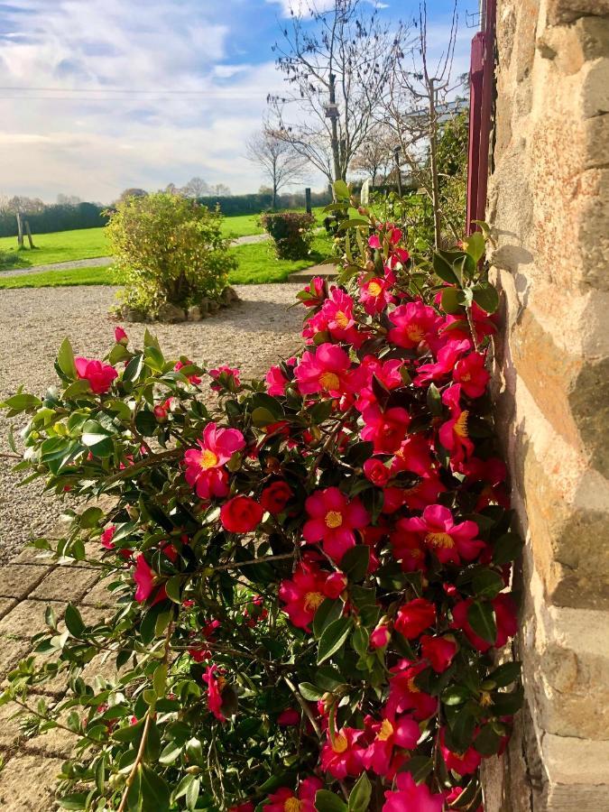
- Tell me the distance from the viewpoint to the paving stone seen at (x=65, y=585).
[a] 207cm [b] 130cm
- [a]
